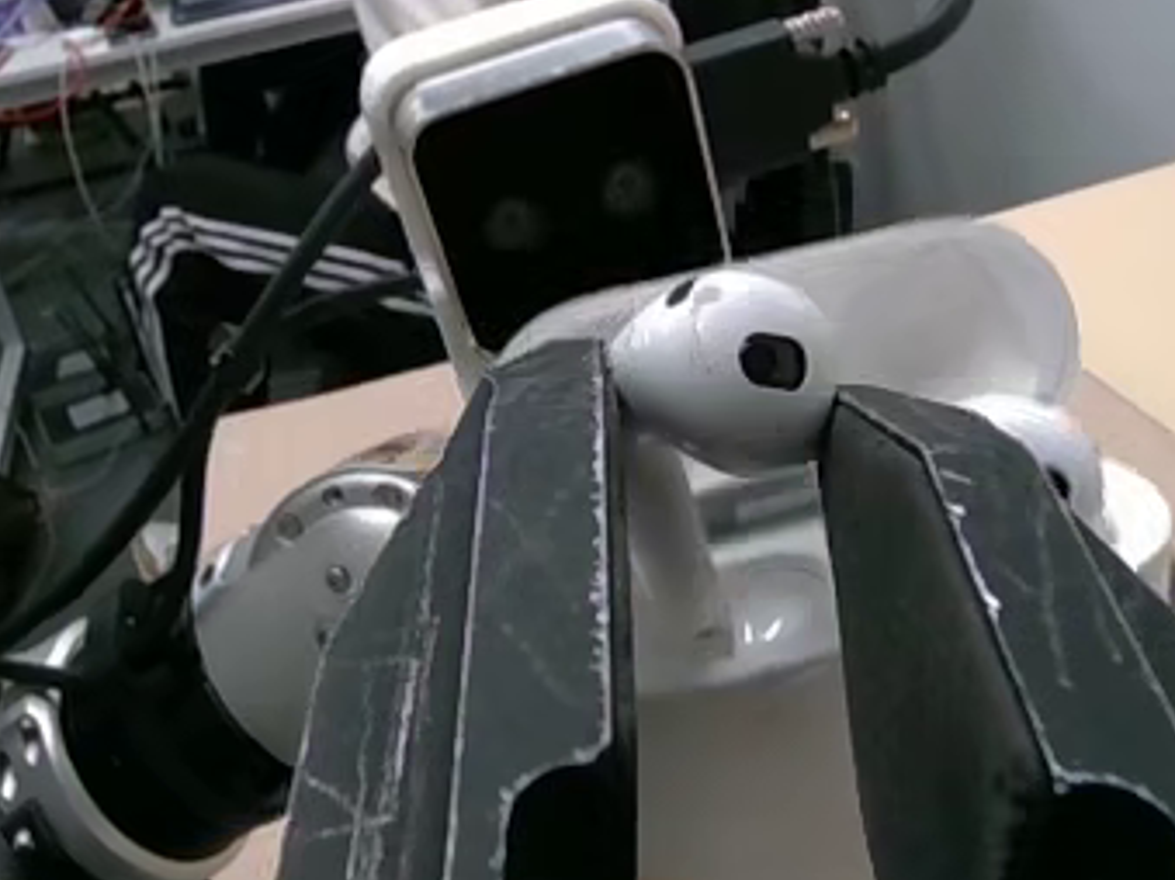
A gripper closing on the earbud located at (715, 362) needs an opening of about 1.6 cm.
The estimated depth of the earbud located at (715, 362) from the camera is 9.6 cm.
